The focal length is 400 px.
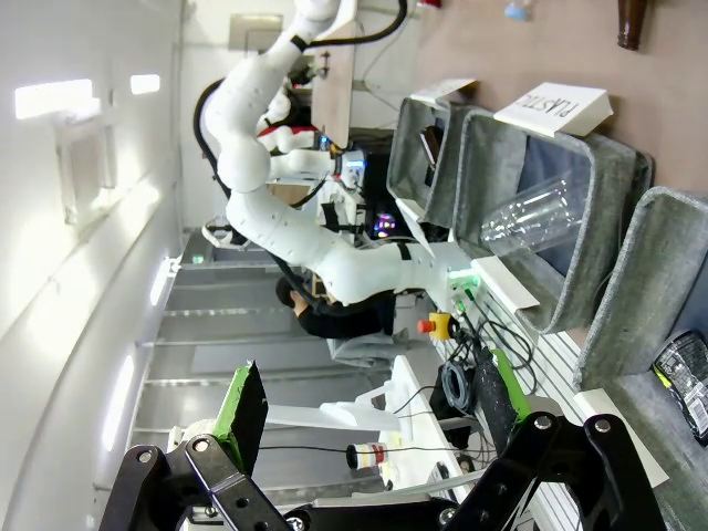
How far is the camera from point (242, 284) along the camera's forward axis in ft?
17.603

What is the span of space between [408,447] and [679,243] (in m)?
0.976

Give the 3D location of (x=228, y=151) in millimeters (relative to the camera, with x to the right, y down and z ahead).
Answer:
(-211, -225, 673)

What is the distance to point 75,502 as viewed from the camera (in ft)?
6.297

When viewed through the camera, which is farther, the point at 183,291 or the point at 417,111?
the point at 183,291

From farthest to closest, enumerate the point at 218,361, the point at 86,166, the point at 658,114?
the point at 218,361
the point at 86,166
the point at 658,114

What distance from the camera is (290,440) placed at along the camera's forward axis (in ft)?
9.981

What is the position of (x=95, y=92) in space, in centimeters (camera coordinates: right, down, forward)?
(-217.6, -160.5, 275.5)

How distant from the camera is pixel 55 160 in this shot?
86.77 inches

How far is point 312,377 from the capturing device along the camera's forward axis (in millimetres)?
4008

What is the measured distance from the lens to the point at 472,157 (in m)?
0.542

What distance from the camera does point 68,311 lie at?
91.31 inches

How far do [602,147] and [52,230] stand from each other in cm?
290.8

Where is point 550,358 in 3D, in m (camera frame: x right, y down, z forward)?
(0.382, 0.153, 0.683)

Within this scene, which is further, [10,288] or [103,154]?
[103,154]

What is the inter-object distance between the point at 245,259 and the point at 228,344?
178.4 centimetres

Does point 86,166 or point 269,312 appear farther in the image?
point 269,312

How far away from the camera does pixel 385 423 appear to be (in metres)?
1.005

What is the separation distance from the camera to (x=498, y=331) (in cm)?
85.0

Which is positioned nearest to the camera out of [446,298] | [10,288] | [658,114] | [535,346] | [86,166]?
[658,114]

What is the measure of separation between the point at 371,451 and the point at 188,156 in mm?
5539

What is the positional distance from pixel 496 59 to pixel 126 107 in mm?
4137

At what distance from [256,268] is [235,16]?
3.727m
